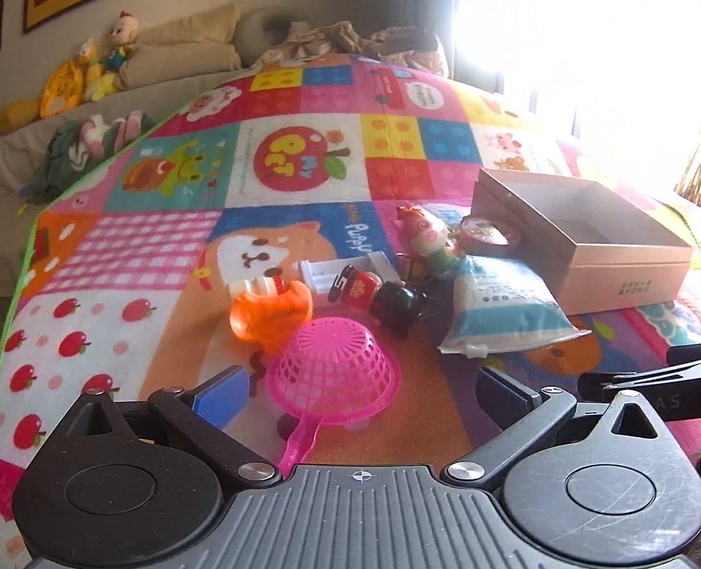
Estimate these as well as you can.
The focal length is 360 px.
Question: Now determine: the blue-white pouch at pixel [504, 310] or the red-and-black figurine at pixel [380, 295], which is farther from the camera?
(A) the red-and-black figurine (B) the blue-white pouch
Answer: (A)

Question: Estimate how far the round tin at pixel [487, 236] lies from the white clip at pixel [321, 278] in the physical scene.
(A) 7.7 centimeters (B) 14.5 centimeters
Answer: (B)

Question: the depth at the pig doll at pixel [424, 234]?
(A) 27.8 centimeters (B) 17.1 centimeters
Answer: (A)

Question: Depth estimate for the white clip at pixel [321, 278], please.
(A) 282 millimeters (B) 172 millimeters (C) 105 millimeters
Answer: (A)

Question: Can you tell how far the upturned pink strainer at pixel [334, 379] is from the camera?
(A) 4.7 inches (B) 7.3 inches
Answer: (B)

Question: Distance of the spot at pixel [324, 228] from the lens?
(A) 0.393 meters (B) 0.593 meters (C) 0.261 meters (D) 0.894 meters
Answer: (A)

